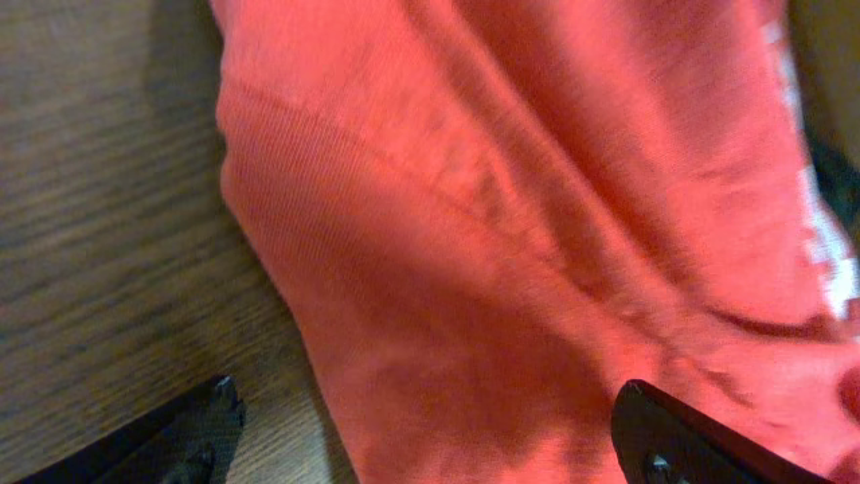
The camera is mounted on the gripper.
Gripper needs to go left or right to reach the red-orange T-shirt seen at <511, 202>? Right
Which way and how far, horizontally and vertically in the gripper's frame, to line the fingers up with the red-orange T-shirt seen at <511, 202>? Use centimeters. Right by 2.0 cm, up by 3.7 cm
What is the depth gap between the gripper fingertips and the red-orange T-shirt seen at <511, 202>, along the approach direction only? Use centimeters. 2.3 cm
